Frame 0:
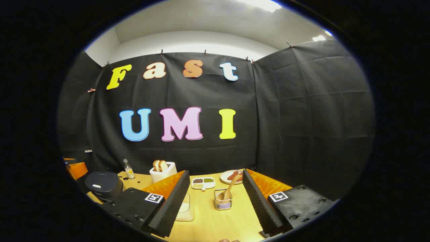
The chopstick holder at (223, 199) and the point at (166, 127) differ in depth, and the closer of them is the chopstick holder at (223, 199).
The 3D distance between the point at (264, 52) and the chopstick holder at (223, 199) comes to 2561 millimeters.
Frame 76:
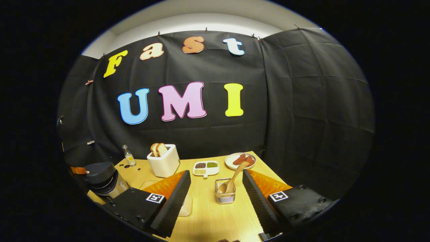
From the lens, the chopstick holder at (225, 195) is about 312 millimeters away.
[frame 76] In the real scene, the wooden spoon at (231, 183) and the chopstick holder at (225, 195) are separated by 63 millimeters, point to point.
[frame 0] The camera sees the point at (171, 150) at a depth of 853 millimeters.
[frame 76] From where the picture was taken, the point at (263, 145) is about 1051 millimeters away.
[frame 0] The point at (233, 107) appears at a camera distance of 1089 millimeters.
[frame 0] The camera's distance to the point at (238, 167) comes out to 1043 millimeters.
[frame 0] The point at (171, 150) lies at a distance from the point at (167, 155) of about 71 millimeters.
